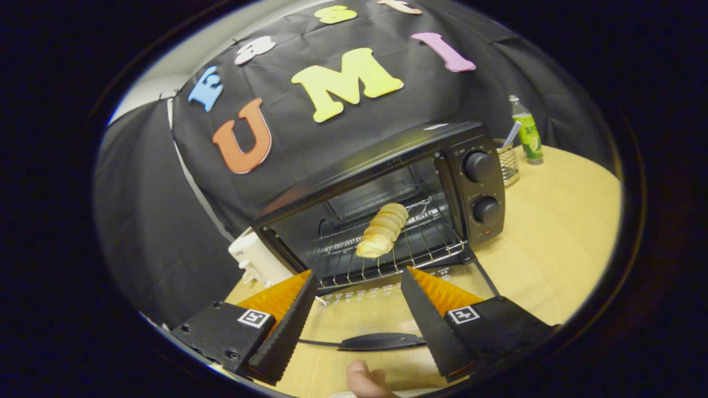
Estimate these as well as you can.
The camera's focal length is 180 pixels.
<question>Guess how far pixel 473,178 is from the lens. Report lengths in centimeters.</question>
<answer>14.1 cm</answer>
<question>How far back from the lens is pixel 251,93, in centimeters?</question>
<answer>51.5 cm</answer>
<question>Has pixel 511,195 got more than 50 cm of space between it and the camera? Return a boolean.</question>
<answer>false</answer>
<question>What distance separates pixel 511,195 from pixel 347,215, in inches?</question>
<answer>13.9 in</answer>
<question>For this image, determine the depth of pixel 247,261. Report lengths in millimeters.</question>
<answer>264 mm</answer>
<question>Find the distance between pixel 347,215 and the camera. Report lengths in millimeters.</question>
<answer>400 mm</answer>
